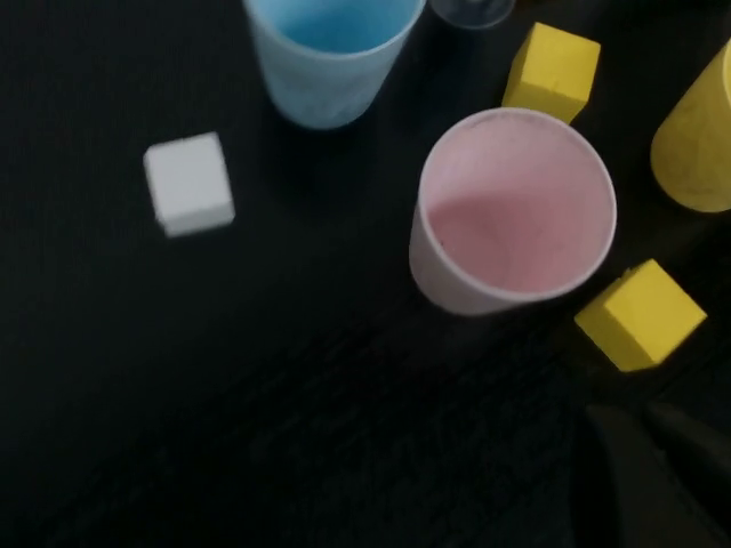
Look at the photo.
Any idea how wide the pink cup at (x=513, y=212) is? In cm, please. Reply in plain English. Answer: The pink cup at (x=513, y=212) measures 8.4 cm across.
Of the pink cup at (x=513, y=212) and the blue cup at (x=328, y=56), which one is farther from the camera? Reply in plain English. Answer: As for the blue cup at (x=328, y=56) and the pink cup at (x=513, y=212), the farther away is the pink cup.
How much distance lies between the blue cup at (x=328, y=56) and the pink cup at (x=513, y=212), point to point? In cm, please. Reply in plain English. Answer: The distance from the blue cup at (x=328, y=56) to the pink cup at (x=513, y=212) is 13.3 cm.
